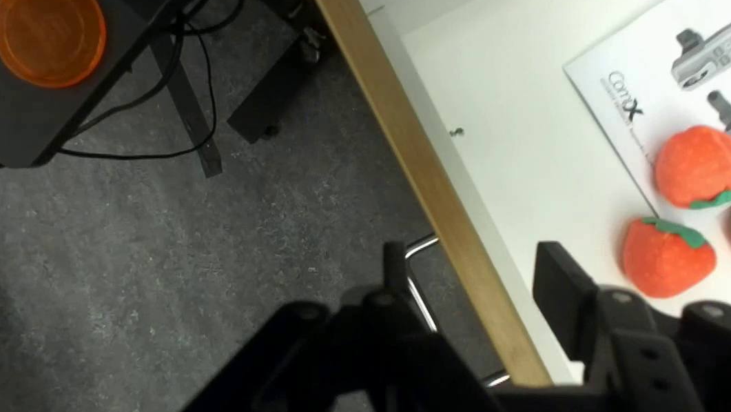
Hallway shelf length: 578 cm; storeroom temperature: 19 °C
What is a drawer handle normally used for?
Pulling the drawer open or shut
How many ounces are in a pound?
16 ounces
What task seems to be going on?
A gripper seems to be reaching around an open drawer, perhaps to handle what's inside or move the drawer.
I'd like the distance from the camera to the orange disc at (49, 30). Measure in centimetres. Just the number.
29.8
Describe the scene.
A dark gripper is seen from above, over a white-lined drawer with a wooden edge. Red-orange fruit-like items with green tops lie in it on and beside a printed sheet. To the left are a grey floor, black cables and a dark surface holding a round orange item.
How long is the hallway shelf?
578 cm
